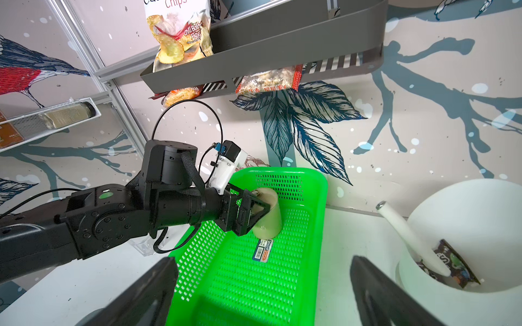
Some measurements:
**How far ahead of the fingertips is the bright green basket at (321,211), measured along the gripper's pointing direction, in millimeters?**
207 millimeters

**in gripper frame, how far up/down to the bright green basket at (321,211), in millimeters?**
down: 144 millimeters

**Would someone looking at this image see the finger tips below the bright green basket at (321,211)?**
yes

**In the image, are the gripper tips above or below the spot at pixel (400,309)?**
above

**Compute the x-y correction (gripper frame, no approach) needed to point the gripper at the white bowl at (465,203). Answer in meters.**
right: 0.279 meters, down: 0.073 meters

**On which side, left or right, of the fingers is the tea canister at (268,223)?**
right

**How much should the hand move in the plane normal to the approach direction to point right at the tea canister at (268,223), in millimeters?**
right: 13 millimeters, down: 209 millimeters

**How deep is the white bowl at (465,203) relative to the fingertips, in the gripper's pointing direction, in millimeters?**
140 millimeters

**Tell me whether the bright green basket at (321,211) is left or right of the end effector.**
right

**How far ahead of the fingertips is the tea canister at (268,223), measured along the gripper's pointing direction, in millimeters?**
245 millimeters

